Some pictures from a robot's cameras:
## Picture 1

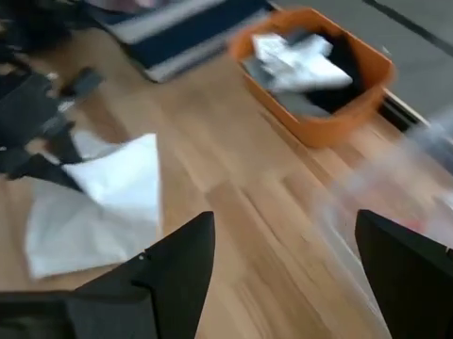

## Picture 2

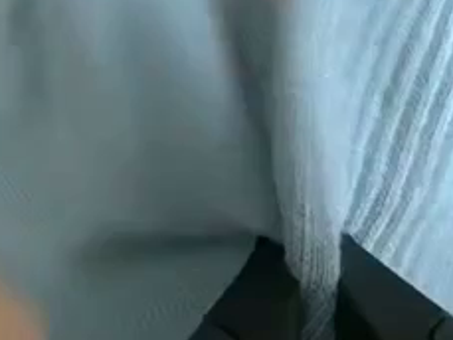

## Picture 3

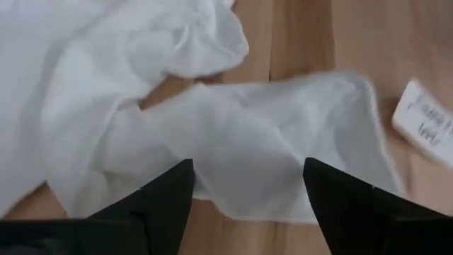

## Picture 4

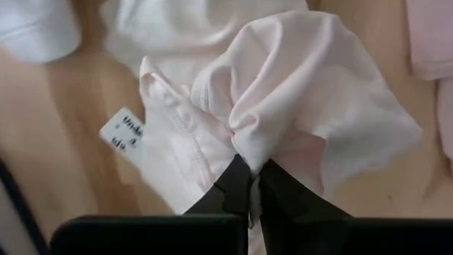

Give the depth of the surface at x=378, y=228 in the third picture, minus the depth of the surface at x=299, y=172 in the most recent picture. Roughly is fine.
-41 mm

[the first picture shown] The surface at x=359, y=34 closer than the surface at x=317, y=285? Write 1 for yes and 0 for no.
0

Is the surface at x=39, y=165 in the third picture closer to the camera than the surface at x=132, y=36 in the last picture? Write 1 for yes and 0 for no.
1

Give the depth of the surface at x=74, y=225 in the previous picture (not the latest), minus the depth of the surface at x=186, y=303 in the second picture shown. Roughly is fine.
-75 mm

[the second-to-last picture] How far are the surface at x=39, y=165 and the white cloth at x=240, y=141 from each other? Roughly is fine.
95 mm

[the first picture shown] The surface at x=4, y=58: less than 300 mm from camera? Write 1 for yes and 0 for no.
0

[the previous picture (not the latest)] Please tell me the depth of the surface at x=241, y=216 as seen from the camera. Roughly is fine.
112 mm

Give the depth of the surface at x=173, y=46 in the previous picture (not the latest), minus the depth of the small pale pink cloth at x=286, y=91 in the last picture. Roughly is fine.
43 mm

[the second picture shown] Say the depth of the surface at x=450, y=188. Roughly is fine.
121 mm

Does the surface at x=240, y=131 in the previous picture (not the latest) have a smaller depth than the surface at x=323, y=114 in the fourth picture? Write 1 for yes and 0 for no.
0

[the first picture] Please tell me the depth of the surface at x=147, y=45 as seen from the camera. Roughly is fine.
453 mm

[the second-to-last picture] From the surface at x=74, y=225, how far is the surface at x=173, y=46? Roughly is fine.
113 mm

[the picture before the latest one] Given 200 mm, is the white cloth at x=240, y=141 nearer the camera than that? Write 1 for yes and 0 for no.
1

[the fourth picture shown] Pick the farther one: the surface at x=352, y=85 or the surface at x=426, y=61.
the surface at x=426, y=61

